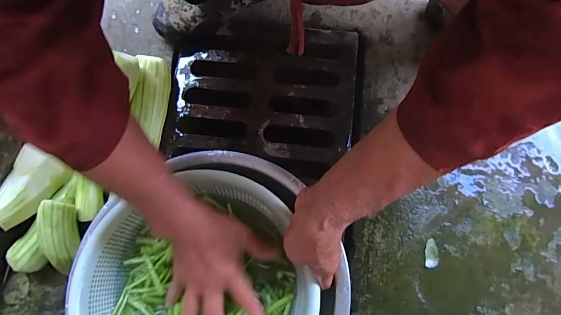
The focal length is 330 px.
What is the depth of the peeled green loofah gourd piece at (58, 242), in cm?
42.2
